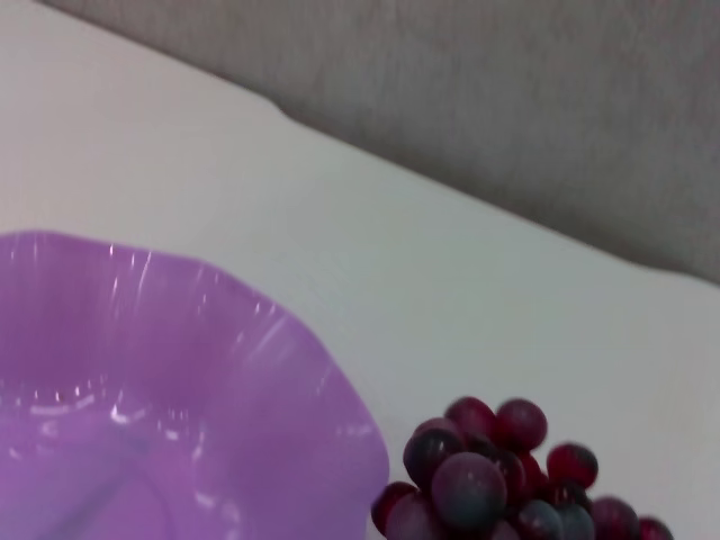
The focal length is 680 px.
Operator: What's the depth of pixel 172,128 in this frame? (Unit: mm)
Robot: Pixel 172,128 lies at roughly 565mm from the camera.
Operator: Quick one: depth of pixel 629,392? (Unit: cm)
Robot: Pixel 629,392 has a depth from the camera of 39cm.
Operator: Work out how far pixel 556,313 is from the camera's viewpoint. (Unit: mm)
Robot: Pixel 556,313 has a depth from the camera of 447mm.
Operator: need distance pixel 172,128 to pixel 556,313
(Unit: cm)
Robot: Going straight from pixel 172,128 to pixel 556,313 covers 34cm.
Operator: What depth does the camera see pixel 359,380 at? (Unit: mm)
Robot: The camera sees pixel 359,380 at a depth of 342mm.
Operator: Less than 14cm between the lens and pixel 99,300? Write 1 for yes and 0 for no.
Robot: 0
